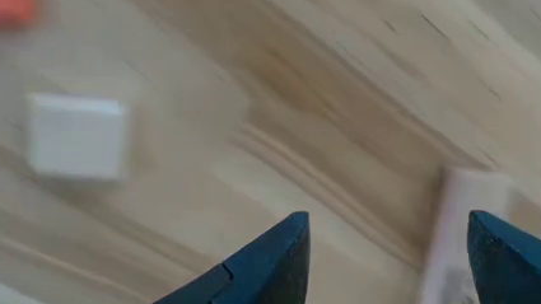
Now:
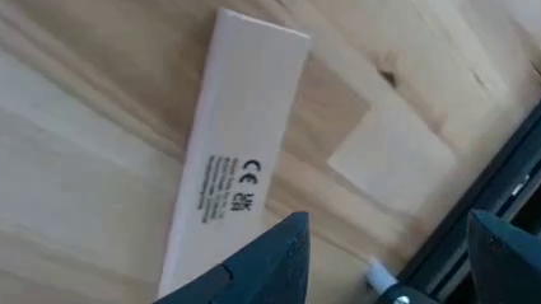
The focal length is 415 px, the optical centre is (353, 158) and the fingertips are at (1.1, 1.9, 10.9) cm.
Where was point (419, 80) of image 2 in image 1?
out of view
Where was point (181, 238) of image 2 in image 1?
out of view
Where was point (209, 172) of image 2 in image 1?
[447, 280]
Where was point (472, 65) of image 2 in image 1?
out of view
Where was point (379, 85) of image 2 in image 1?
out of view
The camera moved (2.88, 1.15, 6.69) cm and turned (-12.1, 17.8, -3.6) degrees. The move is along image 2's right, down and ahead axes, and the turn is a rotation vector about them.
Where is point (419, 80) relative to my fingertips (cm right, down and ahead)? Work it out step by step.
Match in image 1: out of view, so can't triangulate
Depth by eye ≈ 19.5 cm
Right of the camera = (x - centre x) · depth / focal length = (419 - 353) · 19.5 / 415 = 3.1 cm
Down from the camera = (y - centre y) · depth / focal length = (80 - 158) · 19.5 / 415 = -3.7 cm
Offset = (right, down, depth) - fingertips = (3.1, -3.7, 19.5) - (1.1, 1.9, 10.9) = (2.0, -5.6, 8.6) cm
Is that point where the fingertips would close? no
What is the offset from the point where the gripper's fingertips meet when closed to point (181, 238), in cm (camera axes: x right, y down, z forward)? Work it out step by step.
Match in image 1: out of view, so can't triangulate
Depth by eye ≈ 15.7 cm
Right of the camera = (x - centre x) · depth / focal length = (181 - 353) · 15.7 / 415 = -6.5 cm
Down from the camera = (y - centre y) · depth / focal length = (238 - 158) · 15.7 / 415 = 3.0 cm
Offset = (right, down, depth) - fingertips = (-6.5, 3.0, 15.7) - (1.1, 1.9, 10.9) = (-7.6, 1.1, 4.8) cm
Is that point where the fingertips would close? no
